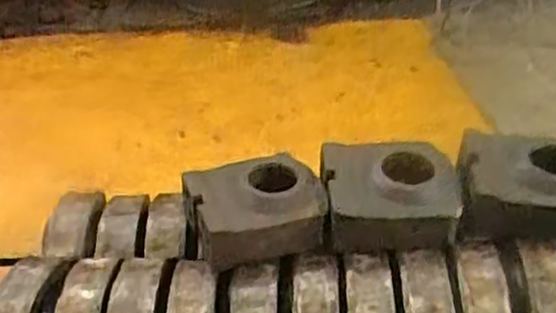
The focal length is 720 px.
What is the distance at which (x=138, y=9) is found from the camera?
221.4 centimetres

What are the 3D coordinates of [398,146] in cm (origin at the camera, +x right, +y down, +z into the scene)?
(17.6, -1.4, 106.8)

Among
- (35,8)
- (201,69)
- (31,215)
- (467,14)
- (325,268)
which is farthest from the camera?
(35,8)

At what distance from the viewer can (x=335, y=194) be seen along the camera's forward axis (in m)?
0.999

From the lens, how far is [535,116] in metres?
1.669

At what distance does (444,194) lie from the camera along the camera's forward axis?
3.315 feet

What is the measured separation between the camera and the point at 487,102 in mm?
1750

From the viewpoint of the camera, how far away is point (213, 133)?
166.3 cm

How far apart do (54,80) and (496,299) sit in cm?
135.2

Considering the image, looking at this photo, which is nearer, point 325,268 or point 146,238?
point 325,268

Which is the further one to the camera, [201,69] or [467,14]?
[467,14]

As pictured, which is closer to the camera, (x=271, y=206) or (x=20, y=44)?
(x=271, y=206)

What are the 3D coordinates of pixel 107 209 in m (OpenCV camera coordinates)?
(-0.267, 0.082, 1.125)

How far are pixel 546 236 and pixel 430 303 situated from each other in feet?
0.650

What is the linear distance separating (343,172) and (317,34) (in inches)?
45.80

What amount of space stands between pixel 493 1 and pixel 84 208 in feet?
4.809

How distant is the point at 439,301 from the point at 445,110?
0.856m

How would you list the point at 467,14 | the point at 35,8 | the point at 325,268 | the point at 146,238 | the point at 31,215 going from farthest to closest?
the point at 35,8, the point at 467,14, the point at 31,215, the point at 146,238, the point at 325,268

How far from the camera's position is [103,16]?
240.5cm

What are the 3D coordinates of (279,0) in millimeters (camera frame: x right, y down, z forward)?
(3, -472, 2201)

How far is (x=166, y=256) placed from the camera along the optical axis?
1.038 meters

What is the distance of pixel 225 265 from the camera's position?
98.4cm

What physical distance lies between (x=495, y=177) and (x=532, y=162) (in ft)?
0.192
